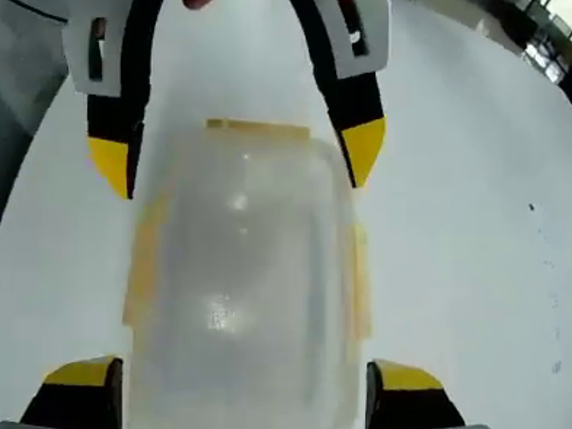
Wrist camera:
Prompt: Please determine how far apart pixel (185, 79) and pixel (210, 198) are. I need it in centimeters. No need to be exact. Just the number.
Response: 14

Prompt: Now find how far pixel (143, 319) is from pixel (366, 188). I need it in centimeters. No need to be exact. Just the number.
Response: 21

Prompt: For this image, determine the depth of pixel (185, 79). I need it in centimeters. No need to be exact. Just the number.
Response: 28

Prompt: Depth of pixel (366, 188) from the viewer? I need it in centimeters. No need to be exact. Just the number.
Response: 26

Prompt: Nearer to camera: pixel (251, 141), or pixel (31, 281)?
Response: pixel (31, 281)

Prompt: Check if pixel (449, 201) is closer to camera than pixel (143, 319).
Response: No

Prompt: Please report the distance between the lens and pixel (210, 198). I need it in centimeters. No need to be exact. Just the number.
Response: 23

